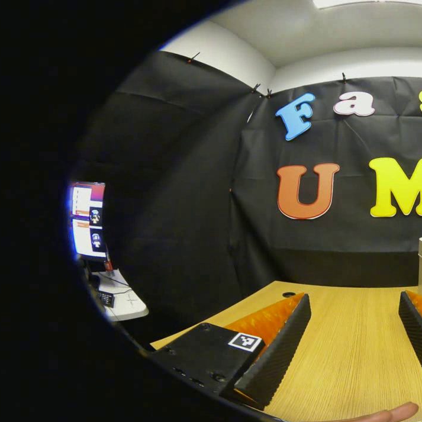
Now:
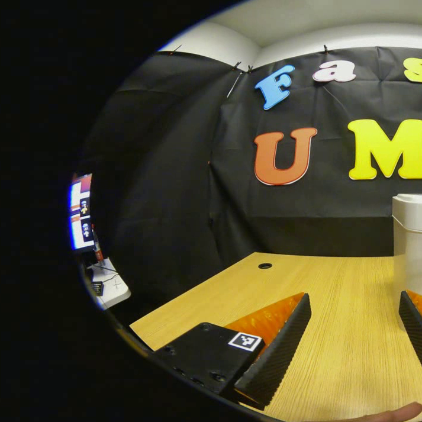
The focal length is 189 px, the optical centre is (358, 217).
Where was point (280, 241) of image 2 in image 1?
[303, 274]
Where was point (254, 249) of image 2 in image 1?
[275, 279]
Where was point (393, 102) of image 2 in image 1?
[410, 139]
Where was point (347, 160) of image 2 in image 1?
[368, 197]
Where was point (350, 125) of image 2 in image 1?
[371, 163]
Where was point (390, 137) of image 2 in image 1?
[409, 176]
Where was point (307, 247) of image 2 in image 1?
[328, 279]
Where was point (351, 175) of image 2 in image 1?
[373, 212]
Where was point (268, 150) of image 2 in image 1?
[291, 183]
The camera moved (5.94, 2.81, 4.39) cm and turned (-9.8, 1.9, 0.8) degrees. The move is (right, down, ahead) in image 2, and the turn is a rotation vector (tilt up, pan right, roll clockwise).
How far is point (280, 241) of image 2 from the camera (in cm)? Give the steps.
Match in image 1: (303, 274)
Lens distortion: too large to triangulate
Depth ≈ 73.9 cm
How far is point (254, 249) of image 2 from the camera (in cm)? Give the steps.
Match in image 1: (275, 279)
Lens distortion: too large to triangulate
Depth ≈ 75.4 cm
